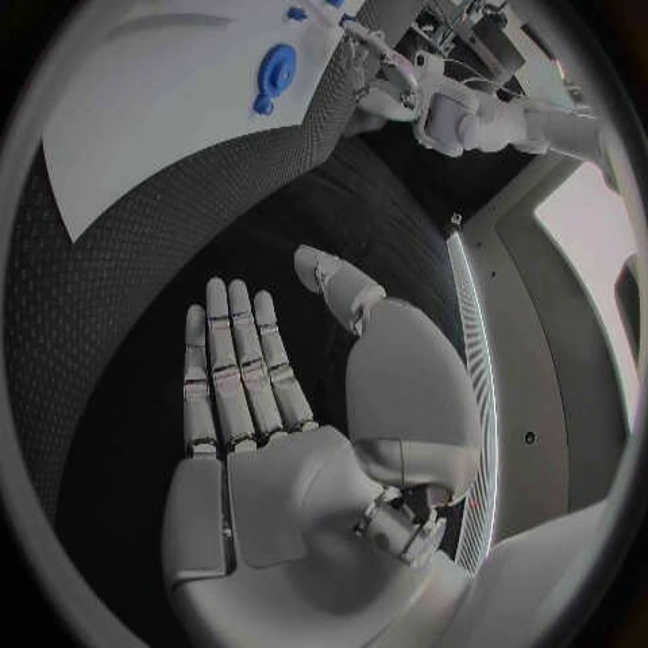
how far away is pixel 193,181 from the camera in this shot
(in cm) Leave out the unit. 16.8
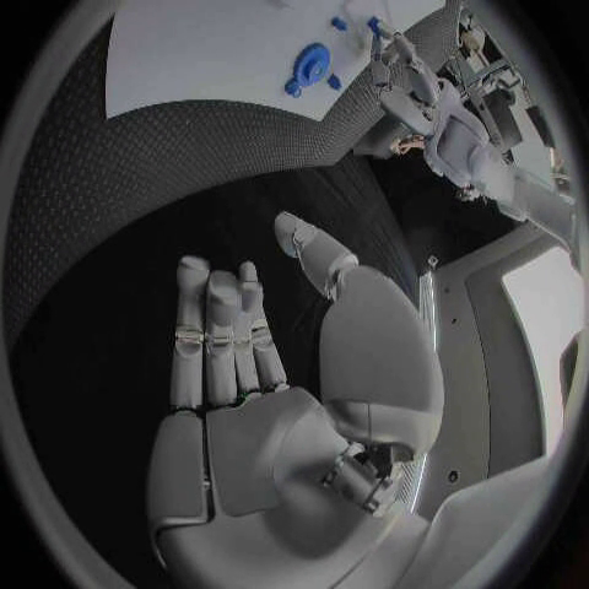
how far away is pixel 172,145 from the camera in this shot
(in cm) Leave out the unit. 14.7
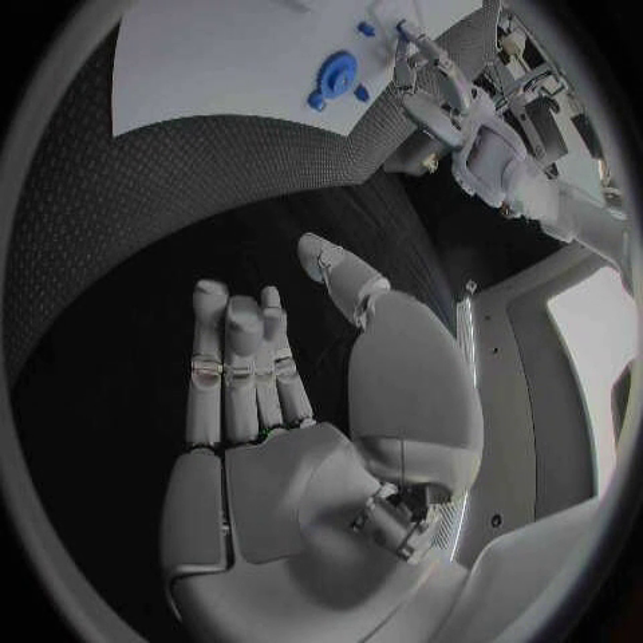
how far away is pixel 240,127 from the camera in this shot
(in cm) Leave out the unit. 16.3
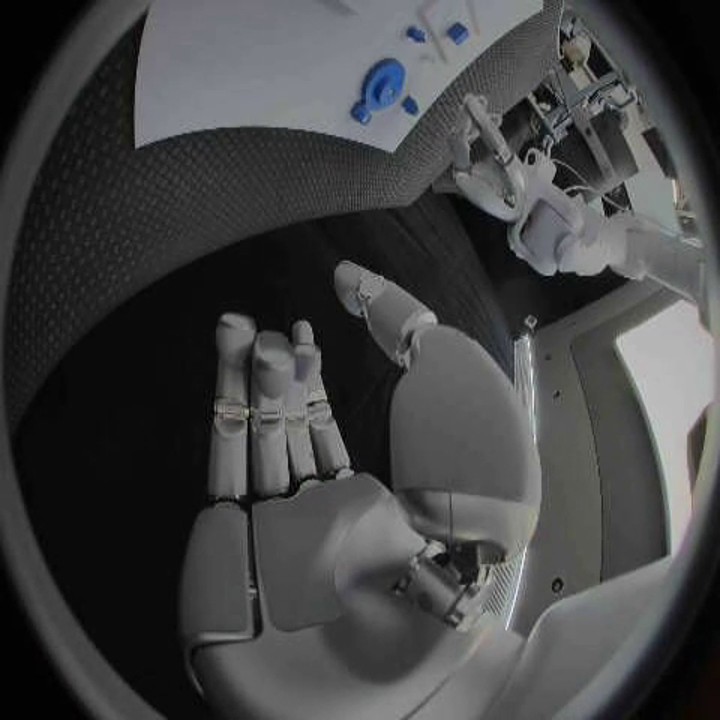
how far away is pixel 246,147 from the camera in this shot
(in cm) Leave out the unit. 14.8
